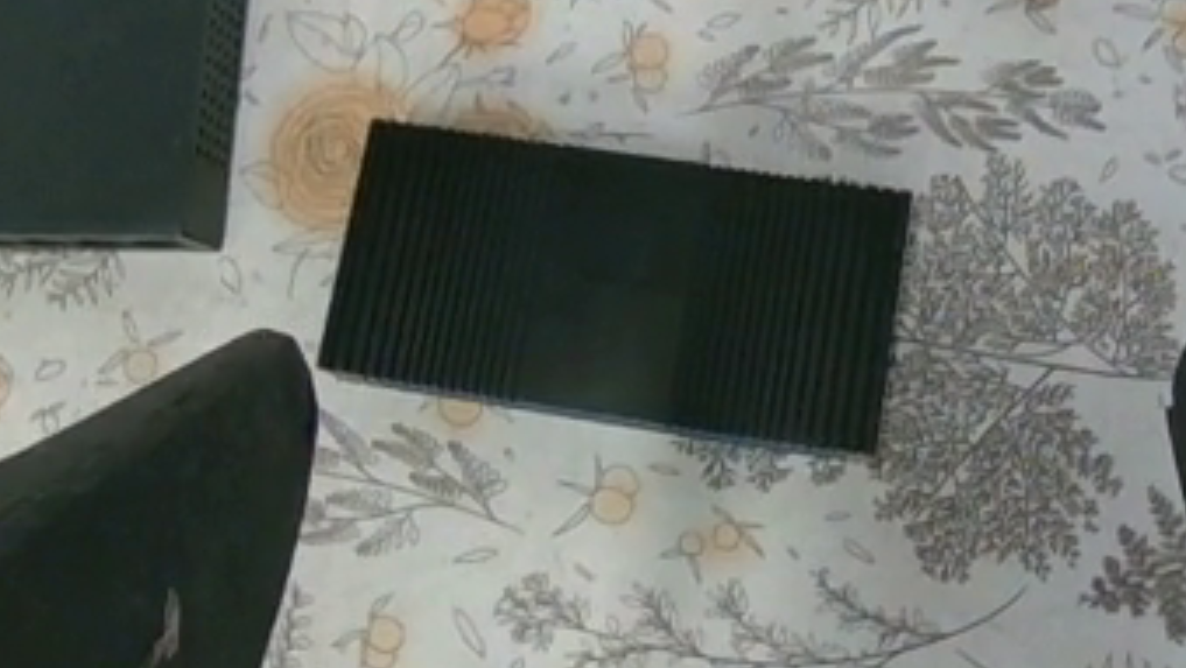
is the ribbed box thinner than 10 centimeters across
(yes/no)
Yes
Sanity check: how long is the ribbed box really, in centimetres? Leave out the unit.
14.1
